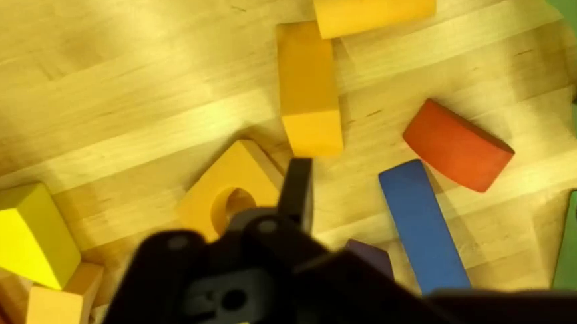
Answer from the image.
Compared with the spot now at the image centre, does the blue block near (406, 188) slip out of the picture earlier or later when the camera turns left?
1. earlier
2. later
-> 1.
If the smooth orange rectangular block near (306, 53) is pushed straight away from the blue block near (406, 188), which way does the smooth orange rectangular block near (306, 53) slide in the image, right or left?
1. left
2. right
-> 1.
